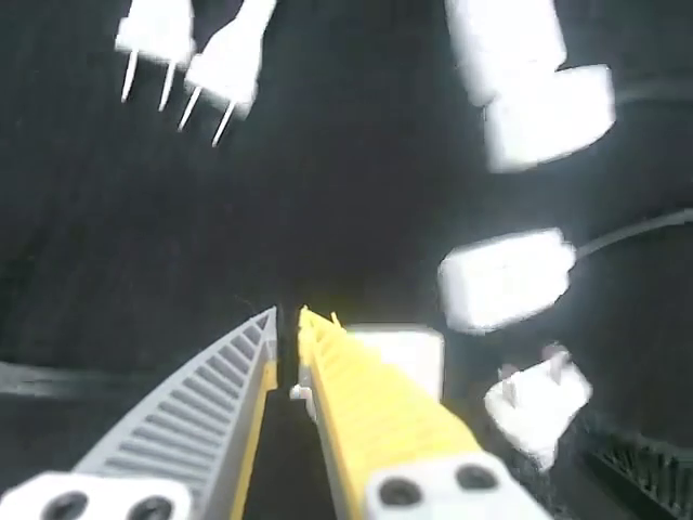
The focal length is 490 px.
Operator: Report the depth value at the spot at column 687, row 28. Report lengths in centimetres. Answer in JSON.
Robot: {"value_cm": 25.8}
Operator: The spot at column 687, row 28 to the spot at column 296, row 416, how far in centimetres? Answer in JSON.
Robot: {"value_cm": 27.9}
Operator: Judging from the image, how far is the spot at column 190, row 63 from the spot at column 325, row 313 in centimetres? Answer in JSON.
Robot: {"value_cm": 10.5}
Operator: Tell which is farther away: the spot at column 456, row 401 or the spot at column 375, row 424. Answer in JSON.
Robot: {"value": "spot at column 456, row 401"}
Operator: Judging from the image, how far is the spot at column 456, row 401 from the spot at column 49, row 391 in centimetres? Answer in JSON.
Robot: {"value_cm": 15.6}
Operator: Is the spot at column 49, row 391 nearer to the point the photo was taken from than the spot at column 325, row 313? Answer in JSON.
Robot: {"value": true}
